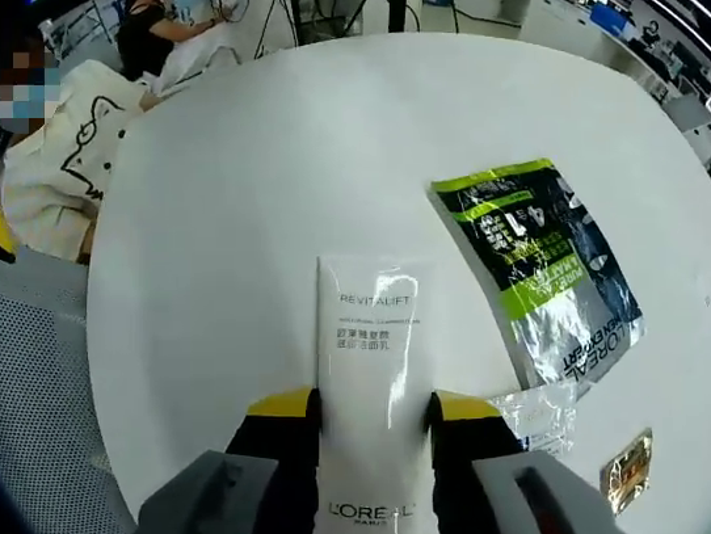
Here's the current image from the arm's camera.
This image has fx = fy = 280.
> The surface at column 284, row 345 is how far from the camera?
Approximately 13.4 cm.
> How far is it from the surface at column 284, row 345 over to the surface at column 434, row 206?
I get 11.7 cm.
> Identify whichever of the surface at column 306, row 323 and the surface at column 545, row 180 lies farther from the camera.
The surface at column 545, row 180 is farther.
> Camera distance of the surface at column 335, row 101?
Roughly 20.8 cm.
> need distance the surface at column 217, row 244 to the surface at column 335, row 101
~15.2 cm
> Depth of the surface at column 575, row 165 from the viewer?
It's about 17.5 cm away.
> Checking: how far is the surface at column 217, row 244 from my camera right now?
15.9 cm.
